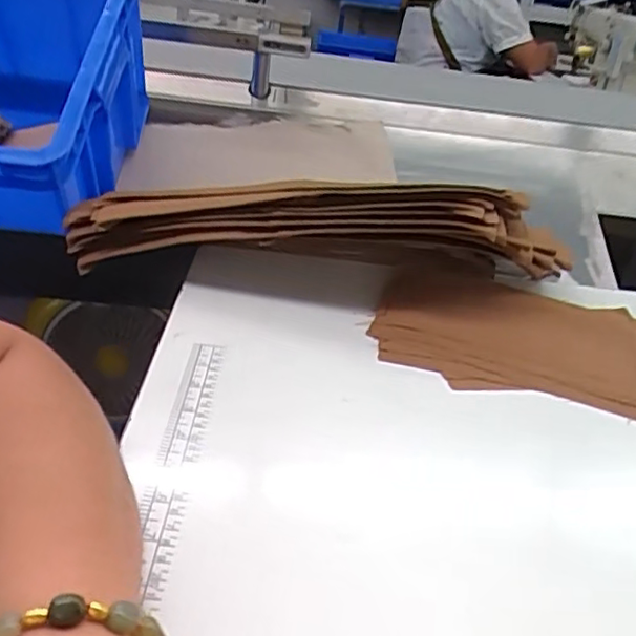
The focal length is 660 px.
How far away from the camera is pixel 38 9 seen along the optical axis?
77.8 cm

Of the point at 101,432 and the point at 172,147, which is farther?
the point at 172,147

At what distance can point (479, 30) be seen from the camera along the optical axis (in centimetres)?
190.5

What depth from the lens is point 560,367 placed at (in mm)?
489

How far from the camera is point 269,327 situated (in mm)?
498

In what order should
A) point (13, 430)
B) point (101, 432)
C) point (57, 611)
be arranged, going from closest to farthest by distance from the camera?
point (57, 611)
point (13, 430)
point (101, 432)

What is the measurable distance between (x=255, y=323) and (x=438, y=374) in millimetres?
141

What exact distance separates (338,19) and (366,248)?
2441 millimetres

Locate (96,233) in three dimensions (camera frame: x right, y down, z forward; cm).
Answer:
(-18.2, -6.9, 54.0)

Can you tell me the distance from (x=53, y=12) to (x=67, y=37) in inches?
1.21

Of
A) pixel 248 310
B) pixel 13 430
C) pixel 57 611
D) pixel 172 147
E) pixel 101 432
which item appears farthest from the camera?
pixel 172 147

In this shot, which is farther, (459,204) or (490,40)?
(490,40)

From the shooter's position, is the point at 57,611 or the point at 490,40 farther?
the point at 490,40

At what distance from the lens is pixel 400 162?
0.971 metres

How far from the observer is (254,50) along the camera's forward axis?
86.6 centimetres

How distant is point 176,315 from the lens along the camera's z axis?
1.623ft

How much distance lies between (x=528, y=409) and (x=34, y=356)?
322mm

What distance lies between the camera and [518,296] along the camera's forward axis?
1.835 feet

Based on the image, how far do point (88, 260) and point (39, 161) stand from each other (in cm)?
9.4

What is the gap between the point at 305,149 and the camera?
0.877m

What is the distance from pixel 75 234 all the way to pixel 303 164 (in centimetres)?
37.1

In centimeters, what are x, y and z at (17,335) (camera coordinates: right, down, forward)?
(-15.0, 0.9, 32.9)

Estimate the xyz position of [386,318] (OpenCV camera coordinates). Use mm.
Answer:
(55, 0, 523)
